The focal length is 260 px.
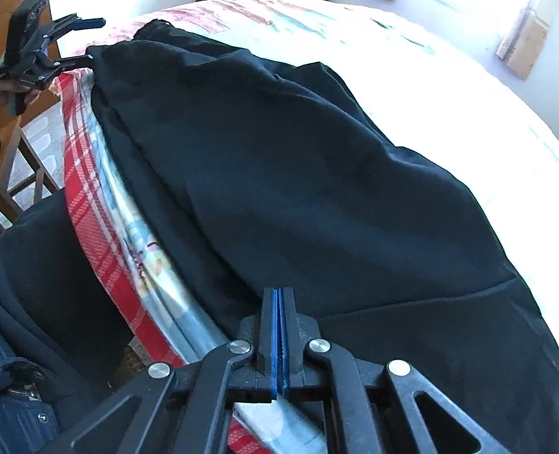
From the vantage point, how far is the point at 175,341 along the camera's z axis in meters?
0.130

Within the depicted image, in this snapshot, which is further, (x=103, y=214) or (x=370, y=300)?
(x=103, y=214)

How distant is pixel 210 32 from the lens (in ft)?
1.086

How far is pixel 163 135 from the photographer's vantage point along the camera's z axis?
178mm

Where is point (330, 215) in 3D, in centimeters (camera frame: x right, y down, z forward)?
(3.1, -0.7, 15.4)

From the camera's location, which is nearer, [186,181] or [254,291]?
[254,291]

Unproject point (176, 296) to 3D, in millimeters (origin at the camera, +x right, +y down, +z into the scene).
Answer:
(-59, 40, 136)

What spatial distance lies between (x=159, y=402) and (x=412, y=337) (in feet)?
0.433

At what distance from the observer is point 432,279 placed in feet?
0.446

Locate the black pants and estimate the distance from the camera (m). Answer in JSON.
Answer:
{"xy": [312, 173], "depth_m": 0.165}

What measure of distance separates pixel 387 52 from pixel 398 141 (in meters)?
0.337

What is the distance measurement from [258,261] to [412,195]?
109 mm

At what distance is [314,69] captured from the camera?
8.60 inches

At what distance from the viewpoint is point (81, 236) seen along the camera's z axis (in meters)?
0.175

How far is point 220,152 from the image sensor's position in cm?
17.1

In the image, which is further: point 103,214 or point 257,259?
point 103,214

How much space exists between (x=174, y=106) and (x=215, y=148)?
66 mm

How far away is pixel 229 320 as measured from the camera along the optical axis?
12.9 cm
